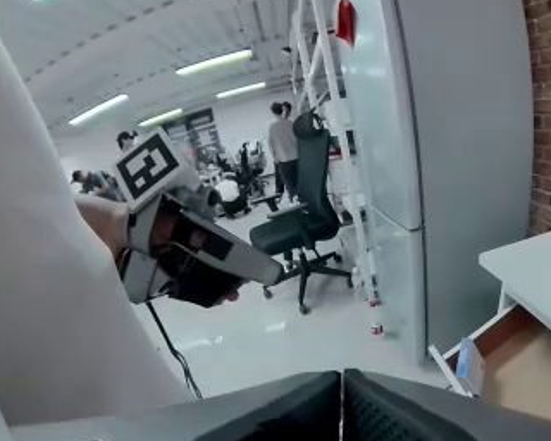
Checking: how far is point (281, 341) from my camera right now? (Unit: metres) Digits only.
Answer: 1.489
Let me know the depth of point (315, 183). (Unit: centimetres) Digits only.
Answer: 168.8
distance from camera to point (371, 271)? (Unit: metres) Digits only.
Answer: 1.430
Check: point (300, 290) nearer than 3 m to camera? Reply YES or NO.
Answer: YES.
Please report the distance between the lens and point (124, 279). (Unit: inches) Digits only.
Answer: 9.7
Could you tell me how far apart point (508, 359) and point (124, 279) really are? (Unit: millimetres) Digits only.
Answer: 740
